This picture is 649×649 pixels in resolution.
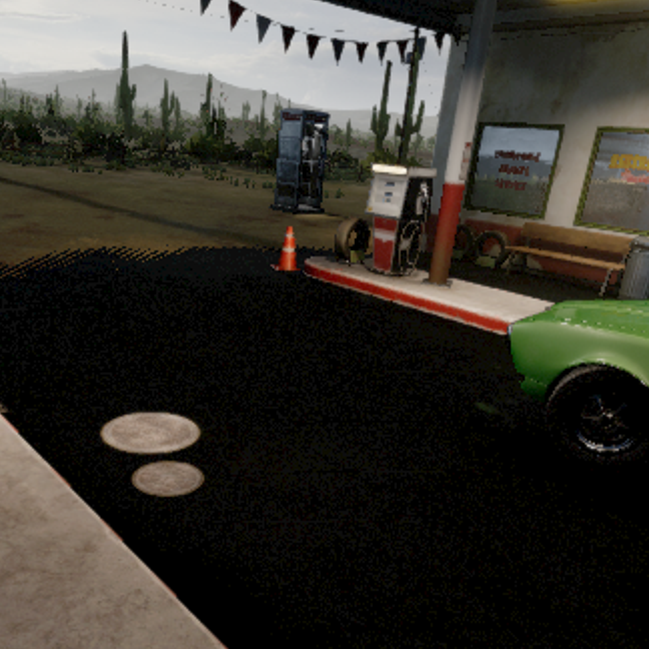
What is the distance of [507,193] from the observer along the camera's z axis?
507 inches

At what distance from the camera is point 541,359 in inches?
186

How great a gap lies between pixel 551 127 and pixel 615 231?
7.16 ft

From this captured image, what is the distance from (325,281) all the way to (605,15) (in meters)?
6.03

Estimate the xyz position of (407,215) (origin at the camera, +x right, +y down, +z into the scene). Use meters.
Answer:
(1.12, -1.45, 9.49)

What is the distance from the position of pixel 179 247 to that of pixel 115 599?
32.9 ft

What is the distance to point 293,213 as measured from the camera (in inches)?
749

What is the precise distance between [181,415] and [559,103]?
9.91 m

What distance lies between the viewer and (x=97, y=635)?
2.18 meters

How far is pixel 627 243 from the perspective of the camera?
11.2 metres

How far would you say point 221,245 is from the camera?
41.1 feet

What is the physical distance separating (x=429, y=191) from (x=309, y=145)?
35.6 ft

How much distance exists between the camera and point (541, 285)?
452 inches

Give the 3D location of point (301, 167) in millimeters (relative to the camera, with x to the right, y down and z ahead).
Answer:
(-796, -4528, 20120)

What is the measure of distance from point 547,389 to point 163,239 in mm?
9417

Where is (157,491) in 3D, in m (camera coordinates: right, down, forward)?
(-0.99, 0.99, 3.58)

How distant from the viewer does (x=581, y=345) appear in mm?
4490

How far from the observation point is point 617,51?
37.0 ft
